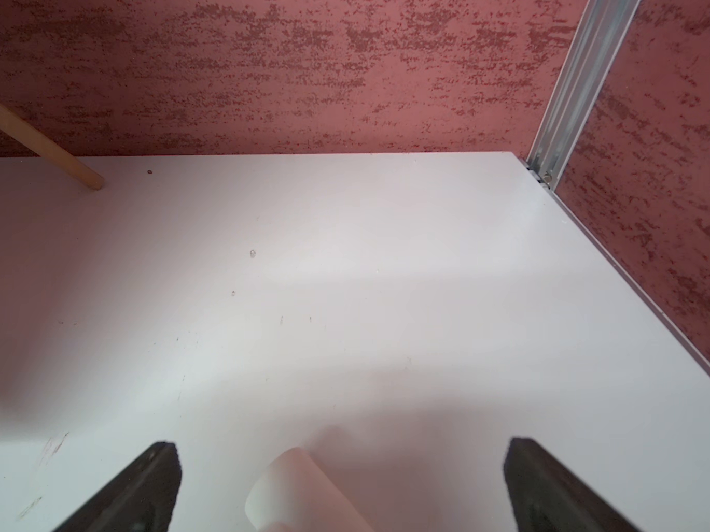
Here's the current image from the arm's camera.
**Question:** How far into the scene is the surface at (149, 131), counting from the camera?
A. 8.0in B. 15.8in C. 4.1in
**Answer:** B.

**Question:** Determine whether the surface at (690, 104) is positioned at a distance of less than 6in from the camera.
A. Yes B. No
**Answer:** B.

**Question:** how far away is the surface at (30, 511) from the camera in this shot
A. 6.4in B. 11.5in
**Answer:** A.

